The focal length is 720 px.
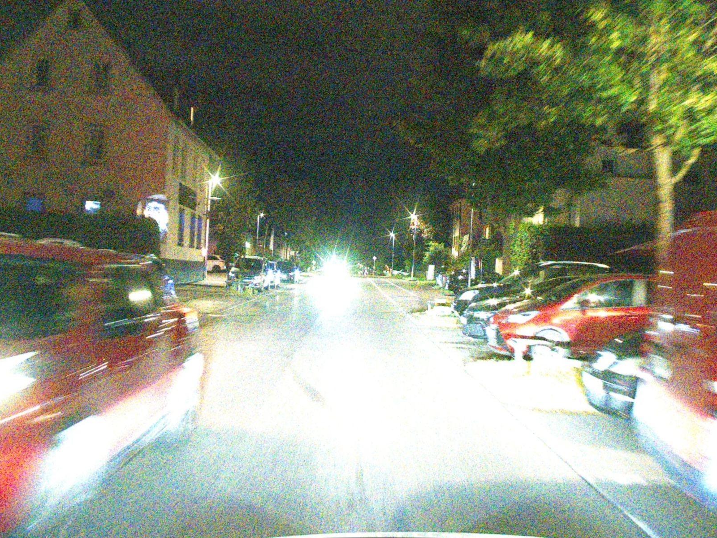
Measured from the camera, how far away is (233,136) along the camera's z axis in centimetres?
6137

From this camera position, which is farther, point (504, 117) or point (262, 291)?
point (262, 291)

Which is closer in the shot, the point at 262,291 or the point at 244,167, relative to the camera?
the point at 244,167

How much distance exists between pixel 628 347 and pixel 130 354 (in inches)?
183

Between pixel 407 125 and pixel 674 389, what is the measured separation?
58.8 feet

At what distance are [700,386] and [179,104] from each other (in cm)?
3558

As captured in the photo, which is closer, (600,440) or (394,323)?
(600,440)

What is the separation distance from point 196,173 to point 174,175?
210 inches

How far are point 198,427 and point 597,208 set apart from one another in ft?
109

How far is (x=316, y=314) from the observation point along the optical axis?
22.2m

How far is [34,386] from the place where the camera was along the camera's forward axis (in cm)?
352

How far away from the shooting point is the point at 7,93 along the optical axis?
33.1 m

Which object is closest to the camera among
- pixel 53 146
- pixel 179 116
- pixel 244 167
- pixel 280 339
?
pixel 280 339

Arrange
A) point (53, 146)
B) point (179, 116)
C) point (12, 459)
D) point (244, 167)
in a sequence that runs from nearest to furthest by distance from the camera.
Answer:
1. point (12, 459)
2. point (244, 167)
3. point (53, 146)
4. point (179, 116)

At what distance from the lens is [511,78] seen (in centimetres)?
981

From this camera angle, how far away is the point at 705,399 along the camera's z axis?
3.94 metres

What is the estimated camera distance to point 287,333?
1585 centimetres

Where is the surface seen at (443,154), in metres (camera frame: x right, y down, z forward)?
(2.44, -3.13, 20.67)

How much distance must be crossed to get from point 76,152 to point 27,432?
32.6 m

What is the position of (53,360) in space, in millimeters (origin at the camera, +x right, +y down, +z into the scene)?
(-1548, 444, 3716)

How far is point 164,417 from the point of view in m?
5.21

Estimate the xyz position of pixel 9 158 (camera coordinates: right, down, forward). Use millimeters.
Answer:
(-15935, -4791, 33499)

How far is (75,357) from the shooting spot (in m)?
3.87
